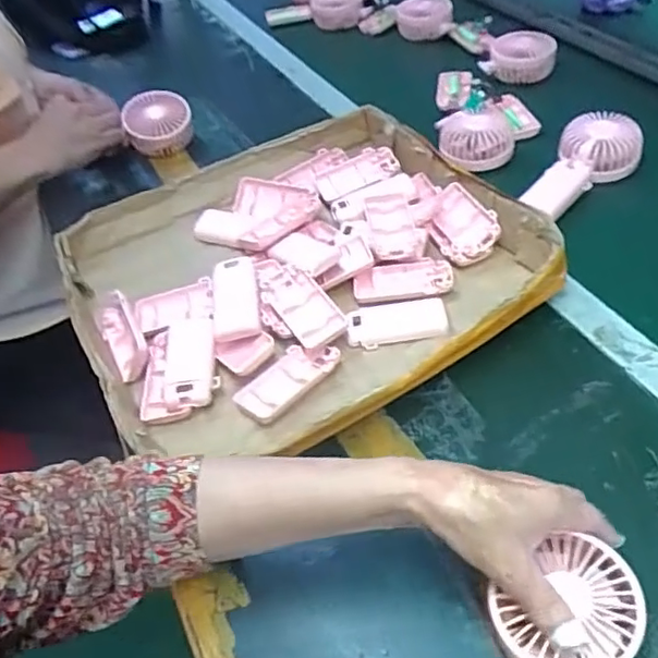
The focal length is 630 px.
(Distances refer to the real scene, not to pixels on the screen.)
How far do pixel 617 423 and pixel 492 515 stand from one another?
0.209 metres

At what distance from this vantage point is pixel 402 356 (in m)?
0.559

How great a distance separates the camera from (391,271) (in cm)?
63.4

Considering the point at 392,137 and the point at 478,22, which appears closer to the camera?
the point at 392,137

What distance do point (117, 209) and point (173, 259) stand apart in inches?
3.17

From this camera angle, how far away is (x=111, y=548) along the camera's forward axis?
36.9cm

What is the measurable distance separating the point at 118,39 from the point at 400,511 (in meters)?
1.135

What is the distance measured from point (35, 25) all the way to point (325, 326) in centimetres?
104.8

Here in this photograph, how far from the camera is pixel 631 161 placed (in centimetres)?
72.4

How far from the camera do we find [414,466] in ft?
1.217

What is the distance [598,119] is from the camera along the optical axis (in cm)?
74.3

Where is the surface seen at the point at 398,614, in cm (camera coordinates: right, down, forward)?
(4.7, 19.5, 42.3)

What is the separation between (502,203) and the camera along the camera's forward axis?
24.28 inches

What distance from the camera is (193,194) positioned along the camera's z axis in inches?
29.04

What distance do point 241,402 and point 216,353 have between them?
6.6cm

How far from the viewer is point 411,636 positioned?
41.4 cm

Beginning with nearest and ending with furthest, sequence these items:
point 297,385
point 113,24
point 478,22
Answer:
point 297,385
point 478,22
point 113,24

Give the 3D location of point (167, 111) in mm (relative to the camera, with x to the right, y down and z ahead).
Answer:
(-220, -296, 870)

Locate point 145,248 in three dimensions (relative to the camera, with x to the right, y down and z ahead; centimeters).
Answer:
(-20.9, -9.1, 72.8)

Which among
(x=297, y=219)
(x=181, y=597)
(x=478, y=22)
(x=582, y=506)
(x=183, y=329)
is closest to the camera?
(x=582, y=506)

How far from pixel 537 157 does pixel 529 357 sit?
1.178ft

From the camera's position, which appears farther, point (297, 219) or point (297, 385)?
point (297, 219)

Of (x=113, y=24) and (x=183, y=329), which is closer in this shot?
(x=183, y=329)
